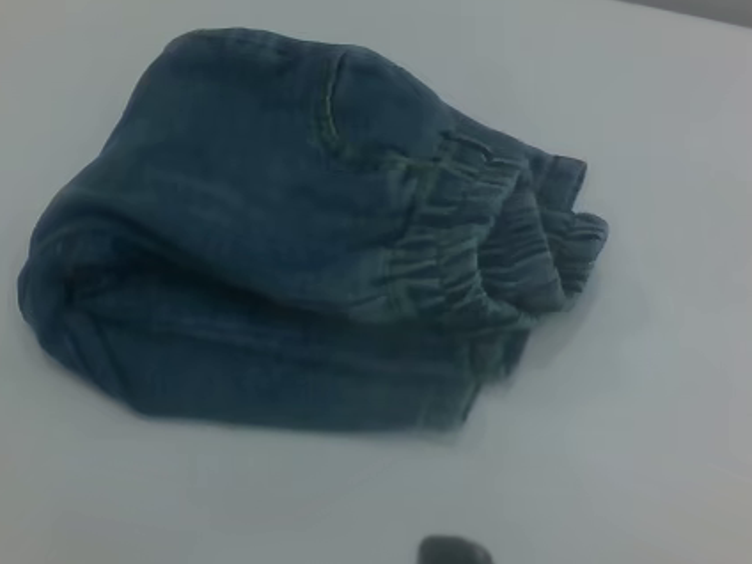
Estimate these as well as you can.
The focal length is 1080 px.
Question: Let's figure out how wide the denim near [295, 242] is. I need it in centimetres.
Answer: 24.1

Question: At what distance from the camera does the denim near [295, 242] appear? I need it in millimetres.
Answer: 511

